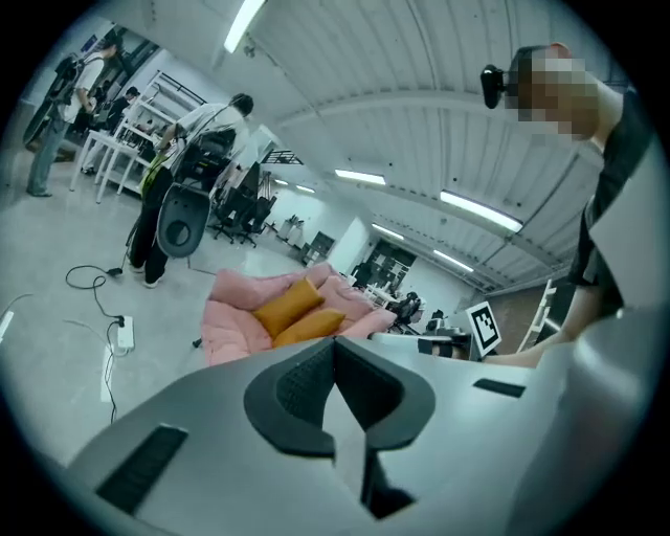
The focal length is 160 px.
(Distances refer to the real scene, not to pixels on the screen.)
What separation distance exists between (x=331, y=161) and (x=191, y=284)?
3781 mm

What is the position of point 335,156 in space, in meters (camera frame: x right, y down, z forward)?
(0.056, -2.452, 3.202)

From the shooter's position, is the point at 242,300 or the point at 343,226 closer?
the point at 242,300

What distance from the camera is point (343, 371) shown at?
9.2cm

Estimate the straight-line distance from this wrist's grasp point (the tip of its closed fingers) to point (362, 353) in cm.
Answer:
3.0

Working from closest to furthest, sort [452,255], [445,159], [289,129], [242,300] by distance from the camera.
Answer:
1. [242,300]
2. [445,159]
3. [289,129]
4. [452,255]

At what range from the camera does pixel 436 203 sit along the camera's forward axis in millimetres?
2621

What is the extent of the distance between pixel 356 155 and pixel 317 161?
1.48m

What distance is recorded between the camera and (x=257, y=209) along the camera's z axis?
10.143 feet

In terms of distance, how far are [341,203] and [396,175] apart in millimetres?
2304

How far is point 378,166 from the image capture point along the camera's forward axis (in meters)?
2.79

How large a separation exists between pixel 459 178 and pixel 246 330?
300.5 cm

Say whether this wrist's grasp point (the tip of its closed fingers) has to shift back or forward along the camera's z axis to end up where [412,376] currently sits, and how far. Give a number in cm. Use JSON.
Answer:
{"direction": "back", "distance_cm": 5.4}

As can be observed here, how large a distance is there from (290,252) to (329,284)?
4038 millimetres

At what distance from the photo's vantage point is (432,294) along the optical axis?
4.16 meters

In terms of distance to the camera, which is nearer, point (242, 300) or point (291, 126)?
point (242, 300)

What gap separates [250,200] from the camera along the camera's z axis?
2.63 meters

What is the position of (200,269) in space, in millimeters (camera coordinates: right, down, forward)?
(-1505, 65, 1490)

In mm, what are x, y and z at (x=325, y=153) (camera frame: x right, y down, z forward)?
(-187, -2596, 3268)

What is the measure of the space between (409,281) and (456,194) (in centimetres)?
317.1

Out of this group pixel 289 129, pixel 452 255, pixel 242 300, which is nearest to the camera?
pixel 242 300

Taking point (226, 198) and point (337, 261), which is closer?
point (226, 198)

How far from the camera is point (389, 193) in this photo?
3212 mm

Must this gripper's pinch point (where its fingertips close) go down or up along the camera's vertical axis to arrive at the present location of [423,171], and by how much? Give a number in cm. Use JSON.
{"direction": "up", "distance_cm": 158.7}

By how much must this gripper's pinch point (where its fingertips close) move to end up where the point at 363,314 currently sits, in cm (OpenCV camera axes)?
(14.5, 20.0, 65.0)

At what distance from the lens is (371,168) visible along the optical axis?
9.711ft

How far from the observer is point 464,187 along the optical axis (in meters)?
1.89
